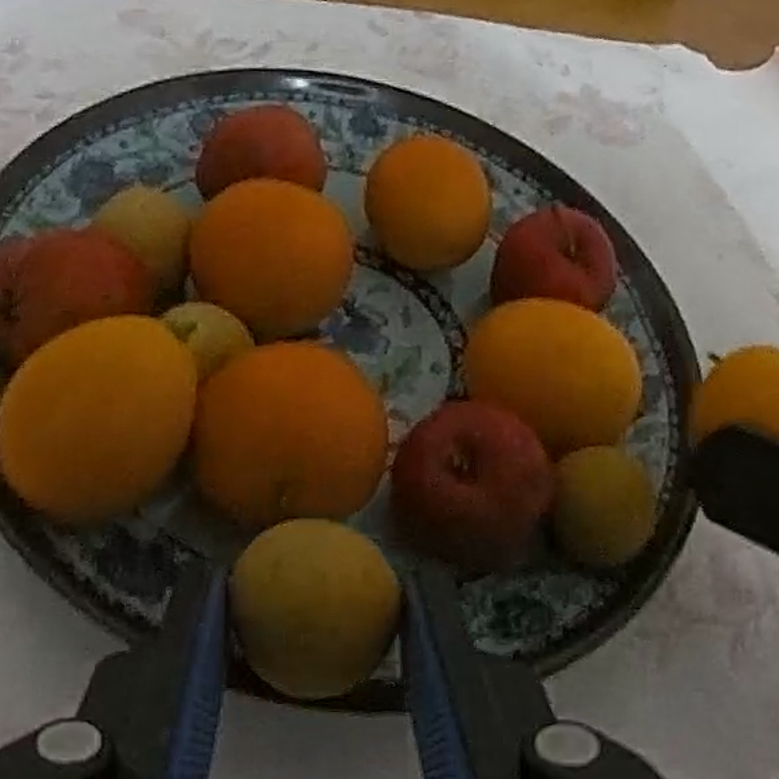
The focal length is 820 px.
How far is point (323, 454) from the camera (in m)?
0.14
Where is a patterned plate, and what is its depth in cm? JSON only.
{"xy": [403, 328], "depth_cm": 19.5}
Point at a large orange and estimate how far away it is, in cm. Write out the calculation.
Pixel: (291, 424)
Endpoints: (193, 447), (386, 421)
Size in the image = sqrt((386 - 193)^2 + (447 - 421)^2) = 195 px
Physical size: about 3.4 cm
Depth = focal length * physical size / size in the image = 820 * 3.4 / 195 = 14.3 cm
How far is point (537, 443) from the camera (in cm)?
14.6
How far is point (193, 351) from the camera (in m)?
0.14
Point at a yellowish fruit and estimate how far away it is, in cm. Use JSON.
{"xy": [313, 594], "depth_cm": 11.2}
